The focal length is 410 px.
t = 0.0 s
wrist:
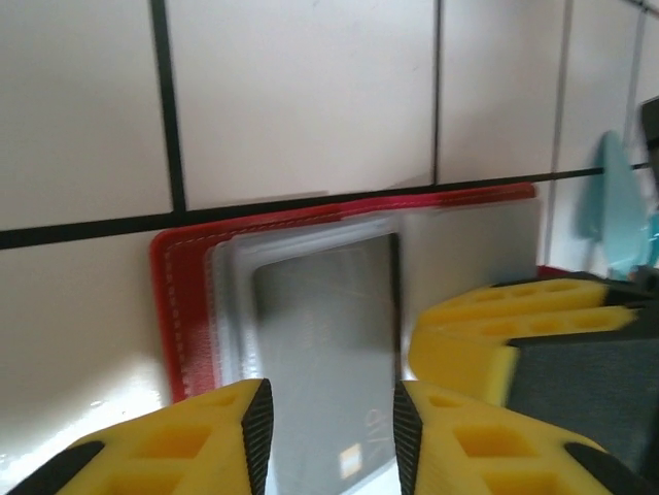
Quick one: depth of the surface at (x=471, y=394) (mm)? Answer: Around 113 mm.
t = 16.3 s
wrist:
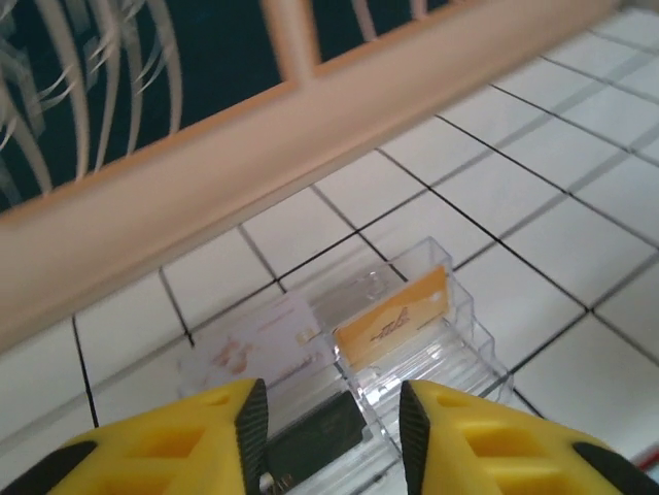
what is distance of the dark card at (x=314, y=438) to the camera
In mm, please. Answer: It's 258 mm away.
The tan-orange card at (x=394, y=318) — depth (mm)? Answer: Depth: 278 mm.
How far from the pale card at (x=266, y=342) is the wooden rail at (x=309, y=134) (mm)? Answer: 311 mm or so.
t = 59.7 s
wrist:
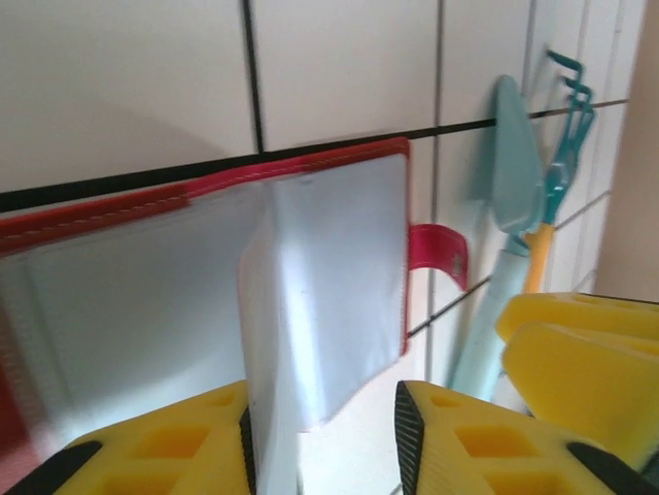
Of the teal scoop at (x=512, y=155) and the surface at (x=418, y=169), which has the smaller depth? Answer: It looks like the surface at (x=418, y=169) is nearer.
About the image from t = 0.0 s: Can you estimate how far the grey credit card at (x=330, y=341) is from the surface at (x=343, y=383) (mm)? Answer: That's roughly 17 mm.
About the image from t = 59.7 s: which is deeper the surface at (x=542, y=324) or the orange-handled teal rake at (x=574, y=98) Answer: That's the orange-handled teal rake at (x=574, y=98).
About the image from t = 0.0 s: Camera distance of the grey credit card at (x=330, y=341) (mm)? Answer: Around 127 mm.
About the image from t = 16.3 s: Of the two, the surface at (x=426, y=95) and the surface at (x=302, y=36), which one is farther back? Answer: Looks like the surface at (x=426, y=95).
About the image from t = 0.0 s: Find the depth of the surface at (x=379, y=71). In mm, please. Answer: Estimated at 134 mm.
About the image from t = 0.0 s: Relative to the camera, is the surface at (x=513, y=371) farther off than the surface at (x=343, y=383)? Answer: nope
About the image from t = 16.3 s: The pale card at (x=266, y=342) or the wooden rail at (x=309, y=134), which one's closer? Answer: The pale card is closer to the camera.
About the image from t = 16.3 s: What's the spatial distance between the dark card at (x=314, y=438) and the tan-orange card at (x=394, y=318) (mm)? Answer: The distance is about 94 mm.
